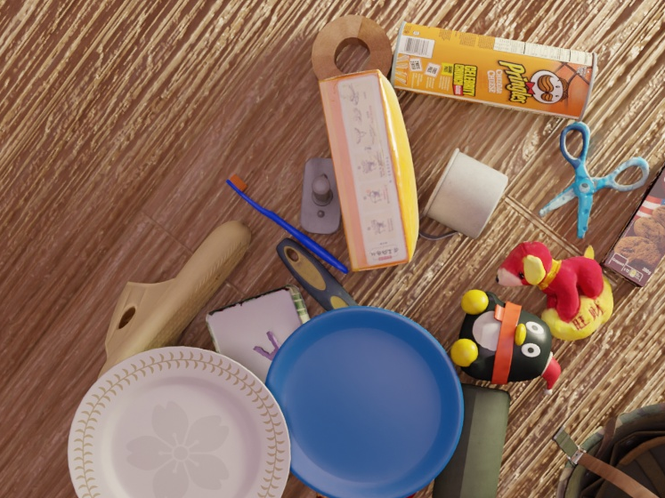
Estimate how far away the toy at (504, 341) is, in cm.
91.1
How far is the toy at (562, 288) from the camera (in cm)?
92.4
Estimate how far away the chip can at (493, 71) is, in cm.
91.3
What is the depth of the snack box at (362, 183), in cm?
88.2
